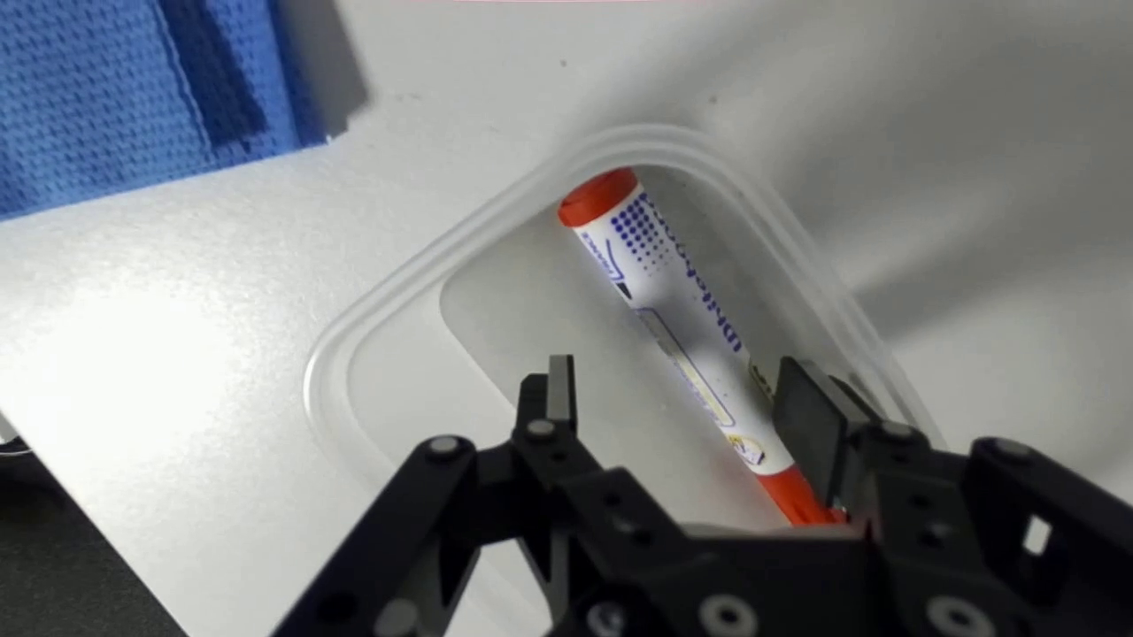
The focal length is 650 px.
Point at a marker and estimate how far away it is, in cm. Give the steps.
Pixel: (607, 211)
Endpoints: (680, 372), (737, 333)
Apparent span = √((737 − 680)² + (372 − 333)²) = 69 px
Real span ≈ 1.9 cm
Depth = focal length × real span / apparent span = 650 × 1.9 / 69 = 17.9 cm
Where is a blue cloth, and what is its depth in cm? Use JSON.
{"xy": [155, 95], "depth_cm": 16.3}
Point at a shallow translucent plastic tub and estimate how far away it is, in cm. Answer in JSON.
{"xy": [501, 299], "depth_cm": 19.5}
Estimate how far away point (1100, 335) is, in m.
0.188
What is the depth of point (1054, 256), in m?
0.179
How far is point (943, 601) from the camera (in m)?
0.078
